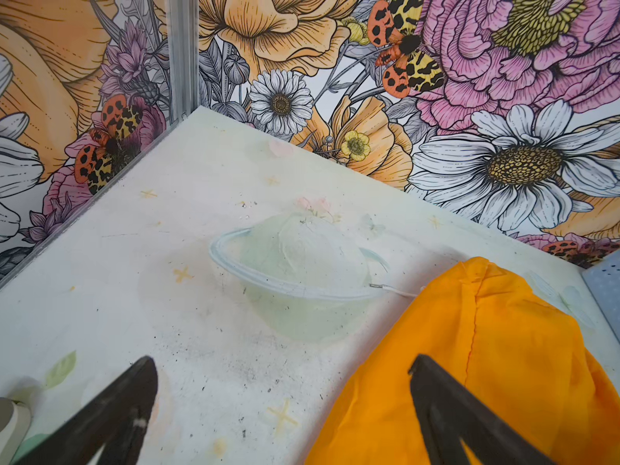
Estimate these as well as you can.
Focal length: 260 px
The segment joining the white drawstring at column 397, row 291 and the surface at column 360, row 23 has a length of 38 centimeters.
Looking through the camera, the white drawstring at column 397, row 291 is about 41 centimeters away.
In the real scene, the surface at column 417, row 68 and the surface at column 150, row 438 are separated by 55 centimeters, point to point.
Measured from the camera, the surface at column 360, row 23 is 40 centimeters away.
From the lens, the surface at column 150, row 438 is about 22 centimeters away.
